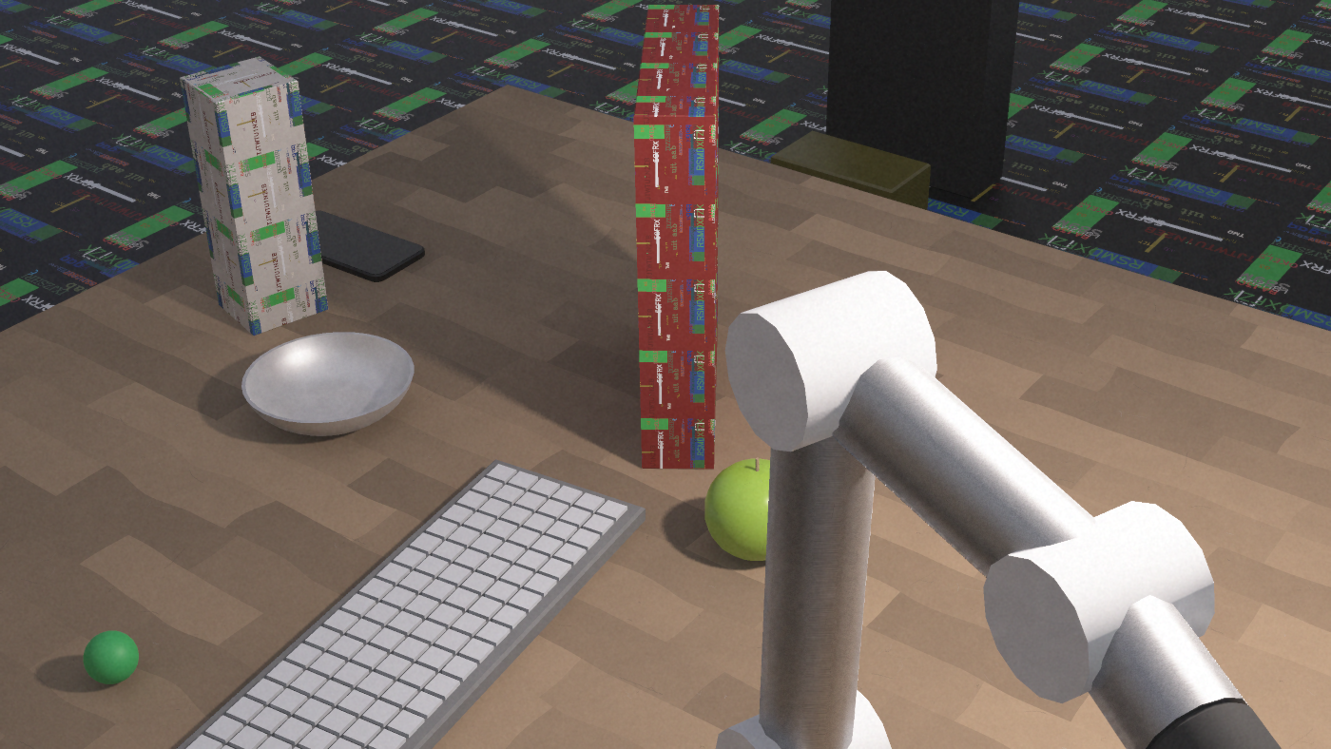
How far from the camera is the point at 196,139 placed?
143.8 centimetres

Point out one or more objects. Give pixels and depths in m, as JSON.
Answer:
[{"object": "bowl", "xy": [328, 382], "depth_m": 1.417}, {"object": "phone", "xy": [363, 248], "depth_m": 1.605}]

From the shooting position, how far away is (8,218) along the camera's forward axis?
11.295 ft

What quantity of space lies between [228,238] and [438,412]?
0.245 meters

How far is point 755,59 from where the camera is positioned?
4092mm

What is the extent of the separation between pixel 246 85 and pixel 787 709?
0.794m

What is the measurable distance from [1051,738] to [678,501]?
0.337 meters

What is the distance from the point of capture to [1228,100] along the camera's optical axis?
385.7cm

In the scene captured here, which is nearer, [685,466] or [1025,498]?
[1025,498]

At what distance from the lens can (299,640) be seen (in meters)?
1.135

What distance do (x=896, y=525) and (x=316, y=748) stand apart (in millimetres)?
446

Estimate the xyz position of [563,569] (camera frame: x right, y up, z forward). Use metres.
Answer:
(-0.070, -0.133, 1.189)

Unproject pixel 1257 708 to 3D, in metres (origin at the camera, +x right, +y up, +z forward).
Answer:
(0.371, -0.209, 1.090)

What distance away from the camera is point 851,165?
3039 mm

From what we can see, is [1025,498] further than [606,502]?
No

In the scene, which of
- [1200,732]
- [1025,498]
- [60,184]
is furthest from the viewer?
[60,184]

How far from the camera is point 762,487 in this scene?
1.186 m

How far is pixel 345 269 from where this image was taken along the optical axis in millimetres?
1580
